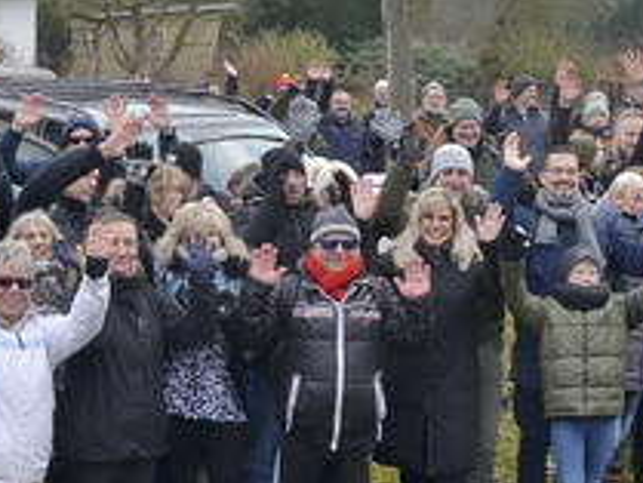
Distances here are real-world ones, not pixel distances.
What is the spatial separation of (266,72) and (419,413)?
21059mm

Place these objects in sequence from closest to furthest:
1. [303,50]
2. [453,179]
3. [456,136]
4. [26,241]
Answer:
1. [26,241]
2. [453,179]
3. [456,136]
4. [303,50]

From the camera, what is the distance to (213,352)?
27.3 ft

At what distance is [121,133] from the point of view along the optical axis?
9205 millimetres

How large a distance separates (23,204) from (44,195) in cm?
11

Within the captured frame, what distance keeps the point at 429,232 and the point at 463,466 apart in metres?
0.88

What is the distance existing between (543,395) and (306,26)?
1116 inches

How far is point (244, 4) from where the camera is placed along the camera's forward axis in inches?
1429

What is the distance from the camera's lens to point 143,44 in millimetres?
32313

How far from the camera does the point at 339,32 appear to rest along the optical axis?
1471 inches

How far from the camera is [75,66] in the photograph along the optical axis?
117 ft

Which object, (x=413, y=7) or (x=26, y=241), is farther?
(x=413, y=7)

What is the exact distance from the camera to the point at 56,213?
29.0 feet

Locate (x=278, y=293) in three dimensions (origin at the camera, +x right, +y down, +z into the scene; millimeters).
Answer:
(-148, 180, 8229)

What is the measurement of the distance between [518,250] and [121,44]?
25.2 metres

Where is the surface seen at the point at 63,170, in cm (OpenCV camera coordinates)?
(-94, -26, 871)

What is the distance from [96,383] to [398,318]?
3.64ft

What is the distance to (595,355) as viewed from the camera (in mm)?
8894

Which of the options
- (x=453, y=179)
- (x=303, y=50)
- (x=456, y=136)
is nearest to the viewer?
(x=453, y=179)

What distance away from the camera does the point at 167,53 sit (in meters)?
34.5

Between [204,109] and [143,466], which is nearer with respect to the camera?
[143,466]

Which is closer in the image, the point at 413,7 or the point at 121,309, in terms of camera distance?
the point at 121,309

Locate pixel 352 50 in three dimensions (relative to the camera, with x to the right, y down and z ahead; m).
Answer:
(0.48, -2.95, 37.00)
